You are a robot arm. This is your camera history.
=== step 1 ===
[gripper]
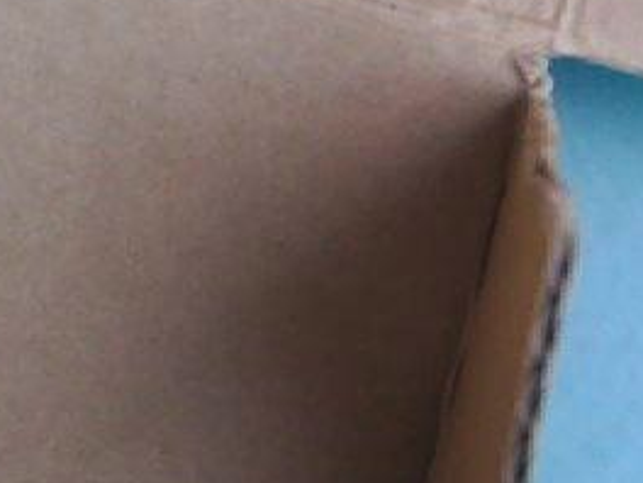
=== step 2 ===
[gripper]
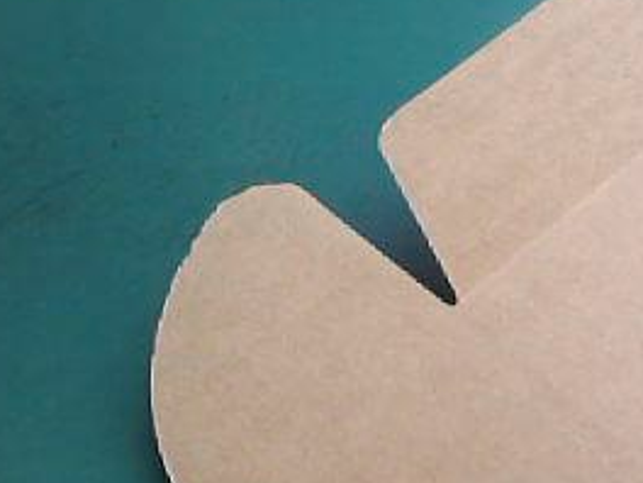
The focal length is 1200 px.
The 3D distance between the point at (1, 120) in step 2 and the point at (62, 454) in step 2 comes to 0.205 m.
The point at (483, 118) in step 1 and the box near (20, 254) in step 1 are 0.081 m apart.
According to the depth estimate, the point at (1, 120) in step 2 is 0.526 m from the camera.
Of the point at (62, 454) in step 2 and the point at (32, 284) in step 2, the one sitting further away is the point at (32, 284) in step 2.
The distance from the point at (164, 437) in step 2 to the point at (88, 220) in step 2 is 0.119 m.
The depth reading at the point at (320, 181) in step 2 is 0.476 m.
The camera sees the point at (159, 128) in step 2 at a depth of 0.514 m.
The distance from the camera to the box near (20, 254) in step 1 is 0.205 m.
